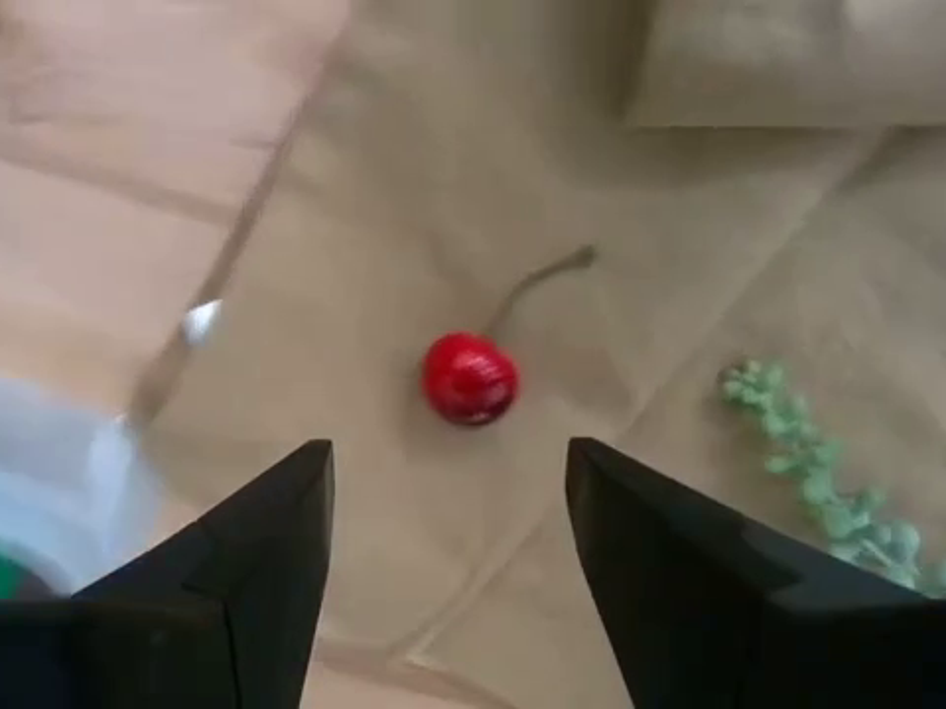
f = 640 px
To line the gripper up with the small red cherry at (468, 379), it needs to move 0.006m right.
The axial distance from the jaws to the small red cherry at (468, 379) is 0.047m.
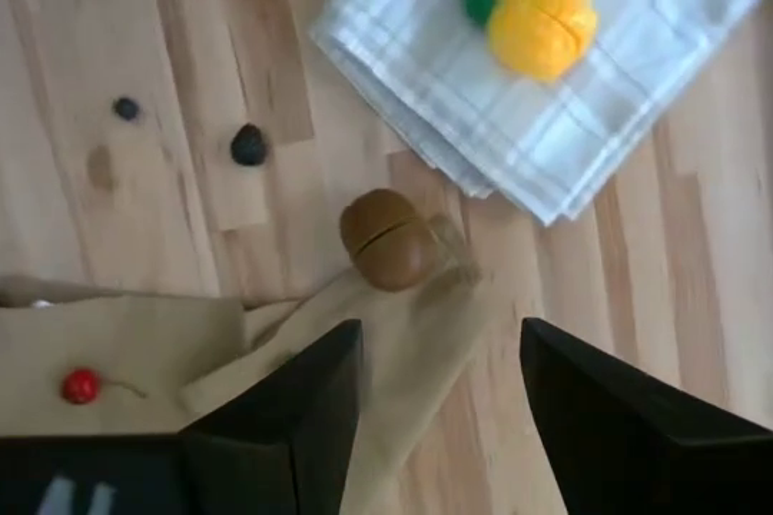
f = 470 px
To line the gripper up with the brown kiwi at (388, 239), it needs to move 0.020m left.
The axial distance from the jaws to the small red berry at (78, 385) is 0.175m.
